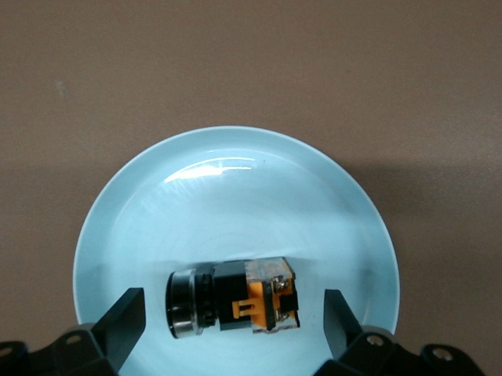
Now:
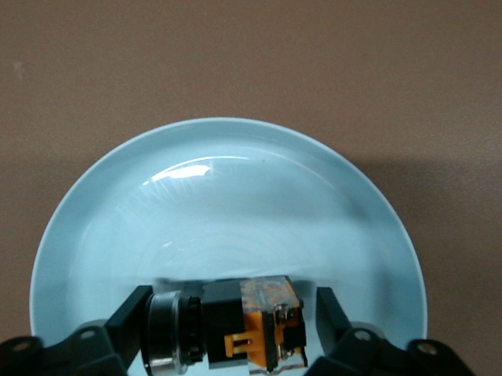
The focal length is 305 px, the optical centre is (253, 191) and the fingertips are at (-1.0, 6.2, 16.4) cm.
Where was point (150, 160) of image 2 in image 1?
[169, 161]
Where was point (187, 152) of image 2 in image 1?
[201, 154]
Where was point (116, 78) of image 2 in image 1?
[140, 93]
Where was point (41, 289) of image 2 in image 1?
[82, 271]
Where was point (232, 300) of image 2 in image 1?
[237, 275]
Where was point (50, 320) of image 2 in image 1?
[89, 296]
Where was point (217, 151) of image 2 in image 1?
[226, 153]
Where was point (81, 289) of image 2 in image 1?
[113, 270]
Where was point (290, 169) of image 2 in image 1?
[287, 168]
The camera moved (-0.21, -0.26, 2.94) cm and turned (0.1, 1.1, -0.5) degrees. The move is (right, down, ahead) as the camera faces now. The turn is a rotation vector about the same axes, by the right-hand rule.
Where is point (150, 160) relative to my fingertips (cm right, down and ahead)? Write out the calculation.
In image 1: (169, 161)
Lens distortion: small
With the camera's turn undone = (169, 161) rotated by (-0.1, -1.1, 0.5) degrees = (163, 161)
Parallax in x = 163 - 150 = 13 px
Pixels from centre = 163 - 253 = -90 px
Depth = (focal length * move right - pixels from centre * move ahead) / parallax = (305 * (-0.21) - (-90) * 2.94) / 13 = (-64.05 - (-264.6)) / 13 = 200.55 / 13 = 15.4 cm
Right of the camera = (x - centre x) * depth / focal length = (150 - 253) * 15.4 / 305 = -5.2 cm
Down from the camera = (y - centre y) * depth / focal length = (160 - 191) * 15.4 / 305 = -1.6 cm
From the fingertips = (right, down, depth) - fingertips = (-5.2, -1.6, 15.4) - (-1.0, 6.2, 16.4) = (-4.2, -7.8, -1.0) cm
Is that point where the fingertips would close? no
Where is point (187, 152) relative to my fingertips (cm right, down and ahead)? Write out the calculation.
In image 1: (201, 154)
Lens distortion: small
With the camera's turn undone = (201, 154) rotated by (-0.1, -1.1, 0.5) degrees = (195, 154)
Parallax in x = 195 - 187 = 8 px, too small to triangulate
Estimated depth: about 14.6 cm
Right of the camera = (x - centre x) * depth / focal length = (187 - 253) * 14.6 / 305 = -3.2 cm
Down from the camera = (y - centre y) * depth / focal length = (152 - 191) * 14.6 / 305 = -1.9 cm
From the fingertips = (right, down, depth) - fingertips = (-3.2, -1.9, 14.6) - (-1.0, 6.2, 16.4) = (-2.2, -8.1, -1.8) cm
Is that point where the fingertips would close? no
